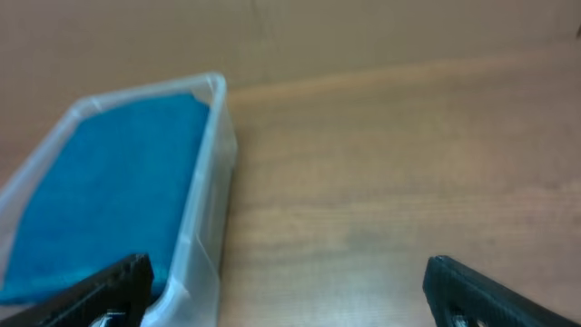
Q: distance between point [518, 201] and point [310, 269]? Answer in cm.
approx. 28.7 centimeters

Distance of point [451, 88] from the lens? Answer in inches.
approx. 22.6 inches

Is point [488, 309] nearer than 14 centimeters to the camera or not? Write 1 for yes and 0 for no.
1

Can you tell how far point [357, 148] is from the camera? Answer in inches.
approx. 20.0 inches

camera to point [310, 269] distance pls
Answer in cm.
approx. 37.3 centimeters

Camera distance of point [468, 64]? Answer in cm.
approx. 62.0 centimeters

